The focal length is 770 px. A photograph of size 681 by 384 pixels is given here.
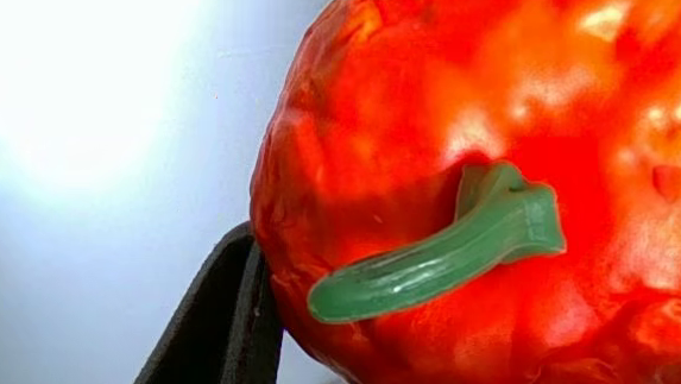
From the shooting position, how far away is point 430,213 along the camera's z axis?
0.293 feet

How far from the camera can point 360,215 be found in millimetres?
92

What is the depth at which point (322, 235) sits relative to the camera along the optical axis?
3.70 inches

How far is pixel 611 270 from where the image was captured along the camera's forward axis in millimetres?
85

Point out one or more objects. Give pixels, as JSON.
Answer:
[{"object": "wrinkled red pepper", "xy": [516, 70]}]

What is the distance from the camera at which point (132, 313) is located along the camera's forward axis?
89.0cm

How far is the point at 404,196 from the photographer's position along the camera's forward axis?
90 millimetres

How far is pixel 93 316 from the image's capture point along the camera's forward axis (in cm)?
88.5

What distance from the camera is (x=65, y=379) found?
94.1 cm
